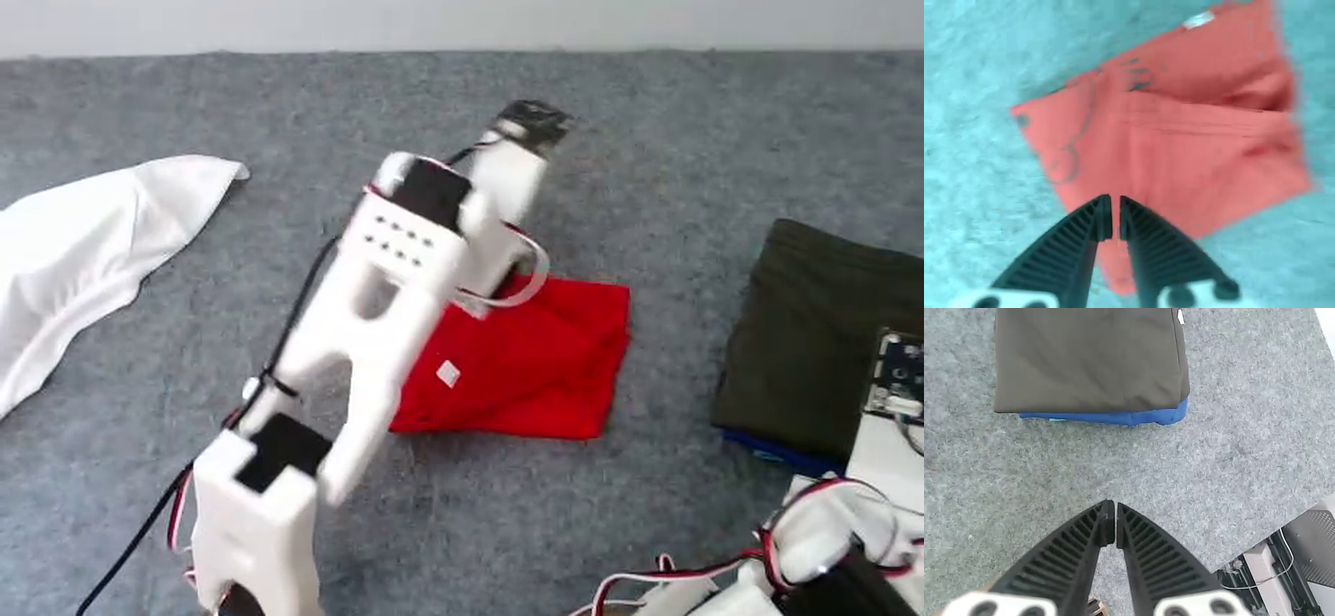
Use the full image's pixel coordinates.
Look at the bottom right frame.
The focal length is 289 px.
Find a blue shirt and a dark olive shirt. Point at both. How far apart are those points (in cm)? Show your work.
Blue shirt: pixel (1117, 418), depth ≈ 25.2 cm
Dark olive shirt: pixel (1087, 359), depth ≈ 22.5 cm
Difference in the image plane ≈ 4.7 cm
Depth difference = 25.2 − 22.5 = 2.7 cm
Total distance = √(difference in the image plane² + depth difference²) = √(4.7² + 2.7²) = 5.4 cm
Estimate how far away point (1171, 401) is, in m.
0.233
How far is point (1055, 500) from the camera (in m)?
0.259
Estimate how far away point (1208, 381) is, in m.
0.324
